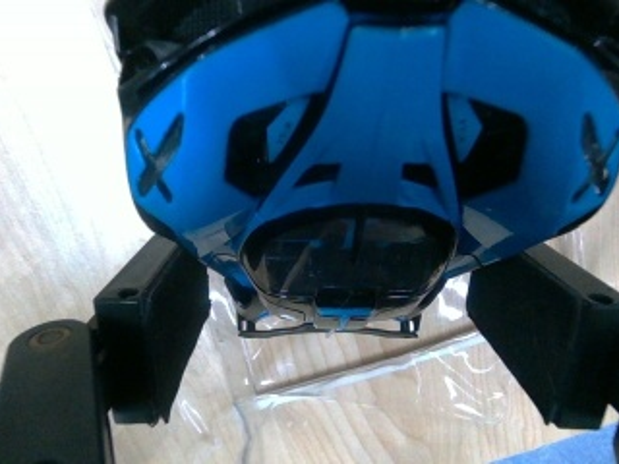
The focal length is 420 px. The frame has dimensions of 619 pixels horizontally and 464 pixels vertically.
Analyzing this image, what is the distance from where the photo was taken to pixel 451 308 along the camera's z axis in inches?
9.42

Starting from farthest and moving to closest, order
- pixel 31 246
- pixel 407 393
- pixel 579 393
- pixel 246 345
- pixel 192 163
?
pixel 407 393, pixel 246 345, pixel 31 246, pixel 579 393, pixel 192 163

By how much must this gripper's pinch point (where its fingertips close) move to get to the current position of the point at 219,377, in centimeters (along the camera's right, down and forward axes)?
(-5.5, 7.4, 11.6)

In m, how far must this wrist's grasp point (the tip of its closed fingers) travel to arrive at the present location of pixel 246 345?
0.130

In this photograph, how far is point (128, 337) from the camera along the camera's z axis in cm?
6.8

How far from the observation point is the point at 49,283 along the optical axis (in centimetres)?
19.3

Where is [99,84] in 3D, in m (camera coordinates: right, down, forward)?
(-0.085, -0.060, 0.168)

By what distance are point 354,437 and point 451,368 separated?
74 millimetres

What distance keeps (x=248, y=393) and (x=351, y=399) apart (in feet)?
0.201

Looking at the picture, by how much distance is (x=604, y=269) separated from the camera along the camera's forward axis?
24.8 cm

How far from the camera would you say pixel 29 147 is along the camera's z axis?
17.1 centimetres

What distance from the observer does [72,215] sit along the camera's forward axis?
18.4cm

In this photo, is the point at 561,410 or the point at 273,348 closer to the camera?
the point at 561,410

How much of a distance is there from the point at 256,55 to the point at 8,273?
20.1 cm

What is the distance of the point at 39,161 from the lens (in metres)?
0.174

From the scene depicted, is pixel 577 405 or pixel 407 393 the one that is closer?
pixel 577 405

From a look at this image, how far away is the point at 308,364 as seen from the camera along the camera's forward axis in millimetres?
236

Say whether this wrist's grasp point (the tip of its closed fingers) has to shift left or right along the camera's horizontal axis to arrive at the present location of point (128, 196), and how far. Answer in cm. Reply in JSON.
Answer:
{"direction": "left", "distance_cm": 8.6}

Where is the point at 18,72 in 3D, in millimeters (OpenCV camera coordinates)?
(-115, -63, 161)

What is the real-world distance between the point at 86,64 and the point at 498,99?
17.0 centimetres

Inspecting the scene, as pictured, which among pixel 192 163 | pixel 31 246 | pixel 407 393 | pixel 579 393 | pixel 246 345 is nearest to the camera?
pixel 192 163

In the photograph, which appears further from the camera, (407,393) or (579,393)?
(407,393)

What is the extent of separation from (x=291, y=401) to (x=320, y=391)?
0.018m

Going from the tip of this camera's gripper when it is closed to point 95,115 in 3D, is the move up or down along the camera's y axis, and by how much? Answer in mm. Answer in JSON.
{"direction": "up", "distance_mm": 55}

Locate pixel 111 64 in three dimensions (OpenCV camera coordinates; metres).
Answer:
(-0.080, -0.067, 0.166)

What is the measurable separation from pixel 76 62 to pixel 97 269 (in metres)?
0.091

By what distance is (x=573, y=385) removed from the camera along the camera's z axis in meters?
0.072
